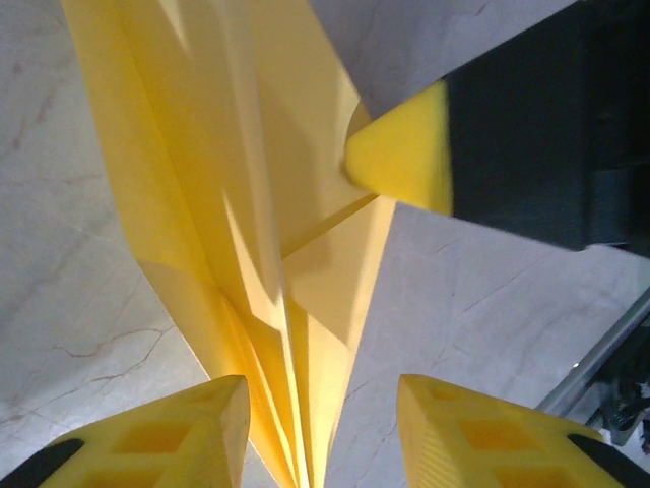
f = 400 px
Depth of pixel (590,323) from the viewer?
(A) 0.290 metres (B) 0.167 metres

A

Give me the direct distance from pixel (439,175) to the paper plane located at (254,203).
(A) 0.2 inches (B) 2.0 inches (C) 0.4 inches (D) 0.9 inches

B

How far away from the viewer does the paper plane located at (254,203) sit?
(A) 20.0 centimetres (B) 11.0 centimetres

B

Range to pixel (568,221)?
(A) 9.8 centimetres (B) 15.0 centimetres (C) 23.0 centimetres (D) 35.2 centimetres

A

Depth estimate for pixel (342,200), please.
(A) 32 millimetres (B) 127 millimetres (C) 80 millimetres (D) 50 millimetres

B

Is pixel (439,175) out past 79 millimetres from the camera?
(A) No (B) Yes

B

